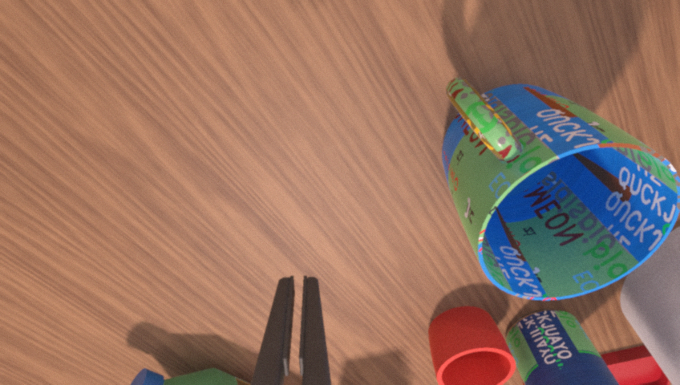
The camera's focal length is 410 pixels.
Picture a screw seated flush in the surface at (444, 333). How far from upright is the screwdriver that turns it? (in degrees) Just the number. 86
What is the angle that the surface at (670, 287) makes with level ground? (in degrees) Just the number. 87
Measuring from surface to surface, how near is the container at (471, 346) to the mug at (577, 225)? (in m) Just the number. 0.087
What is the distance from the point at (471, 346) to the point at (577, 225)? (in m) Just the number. 0.107
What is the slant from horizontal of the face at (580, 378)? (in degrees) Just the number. 90
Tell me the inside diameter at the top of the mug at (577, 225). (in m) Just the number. 0.074
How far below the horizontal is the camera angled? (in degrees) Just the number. 57
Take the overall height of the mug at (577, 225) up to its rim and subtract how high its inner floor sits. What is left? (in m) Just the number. 0.072
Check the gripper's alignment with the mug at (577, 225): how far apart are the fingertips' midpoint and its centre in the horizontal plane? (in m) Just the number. 0.108
